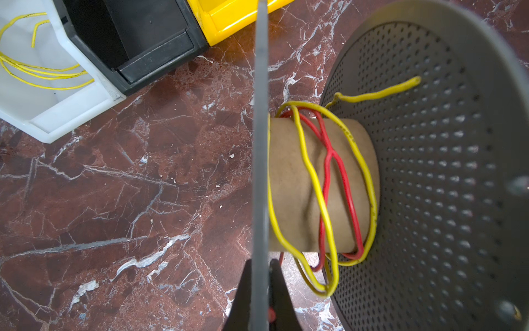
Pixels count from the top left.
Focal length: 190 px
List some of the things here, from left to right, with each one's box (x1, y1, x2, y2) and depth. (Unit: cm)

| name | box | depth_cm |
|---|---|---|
| black plastic bin | [54, 0, 208, 95] | 26.1 |
| yellow plastic bin | [187, 0, 293, 46] | 21.3 |

